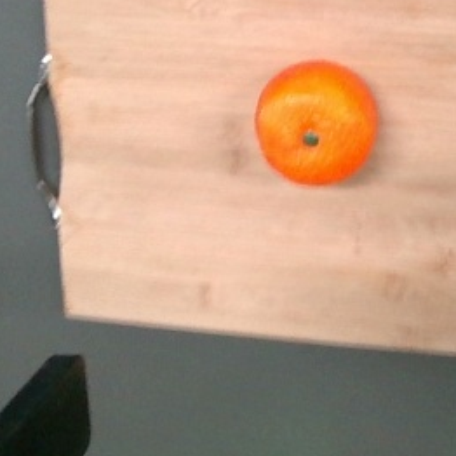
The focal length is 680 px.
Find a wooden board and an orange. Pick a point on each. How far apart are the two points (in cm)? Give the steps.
Wooden board: pixel (446, 248), depth ≈ 41.9 cm
Orange: pixel (317, 112), depth ≈ 34.8 cm
Offset across the image ≈ 11.3 cm
Depth offset = 41.9 - 34.8 = 7.1 cm
Distance = sqrt(offset across the image^2 + depth offset^2) = sqrt(11.3^2 + 7.1^2) = 13.3 cm
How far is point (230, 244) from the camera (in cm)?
43.2
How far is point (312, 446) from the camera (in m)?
0.476
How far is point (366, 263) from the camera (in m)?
0.427
